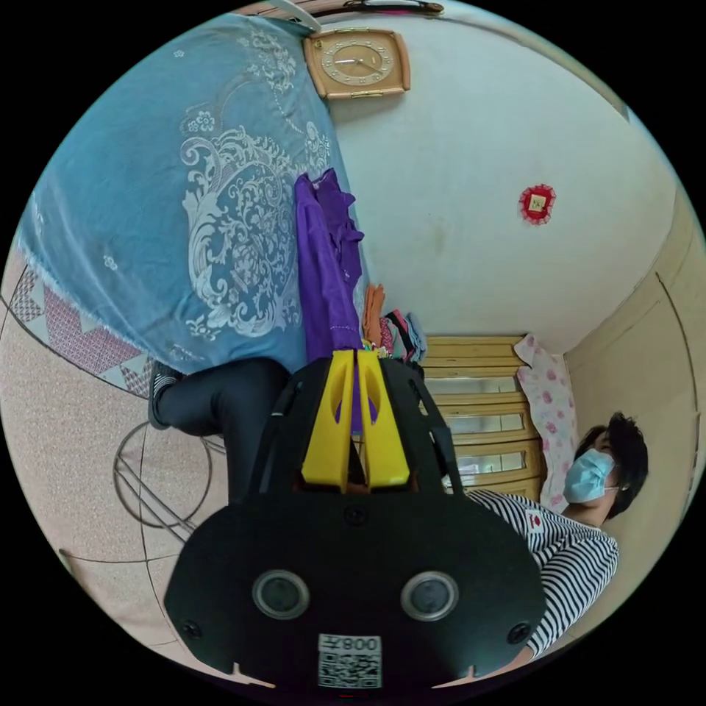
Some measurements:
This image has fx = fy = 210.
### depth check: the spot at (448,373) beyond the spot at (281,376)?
Yep

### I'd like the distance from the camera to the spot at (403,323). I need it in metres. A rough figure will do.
Around 2.3 m

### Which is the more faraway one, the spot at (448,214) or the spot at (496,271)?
The spot at (496,271)

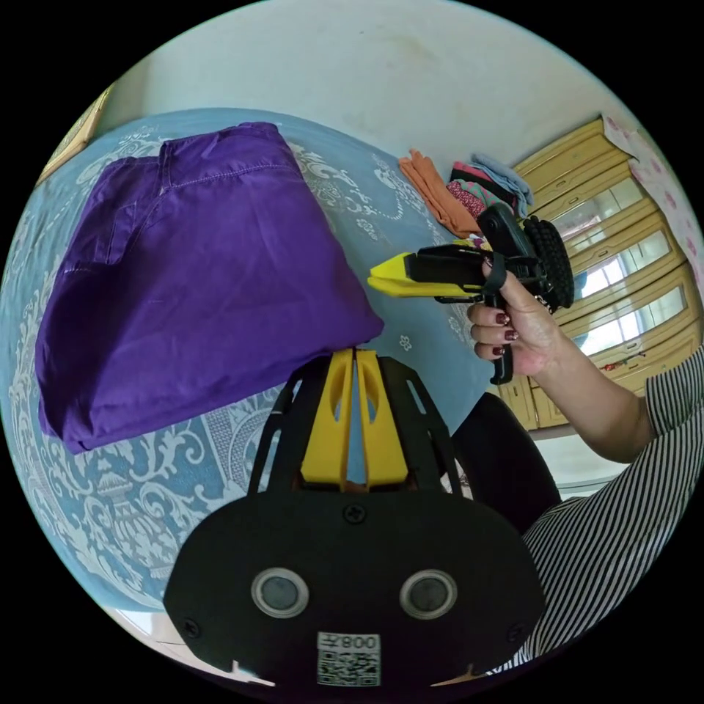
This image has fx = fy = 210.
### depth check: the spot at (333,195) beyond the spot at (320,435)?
Yep

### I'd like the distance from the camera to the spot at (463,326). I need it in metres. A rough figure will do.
Around 0.5 m

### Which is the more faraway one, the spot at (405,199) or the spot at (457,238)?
The spot at (457,238)

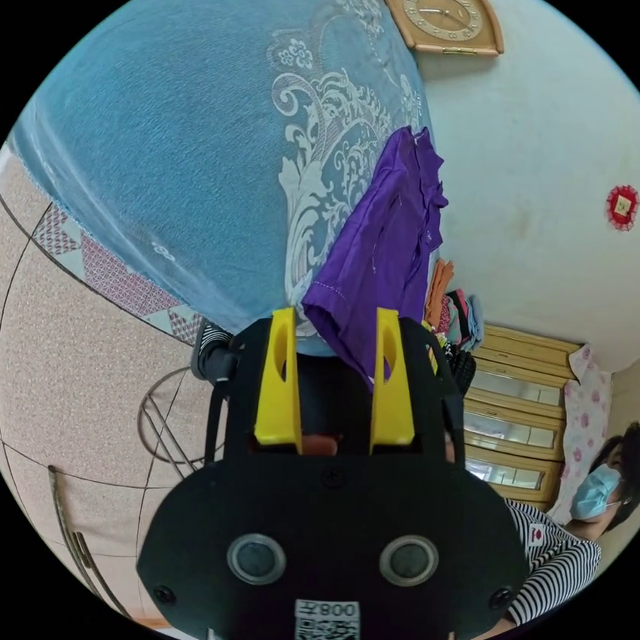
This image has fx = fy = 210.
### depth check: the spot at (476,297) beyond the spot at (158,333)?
Yep

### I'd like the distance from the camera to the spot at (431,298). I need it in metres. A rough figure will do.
Around 1.4 m

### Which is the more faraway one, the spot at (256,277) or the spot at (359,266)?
The spot at (359,266)

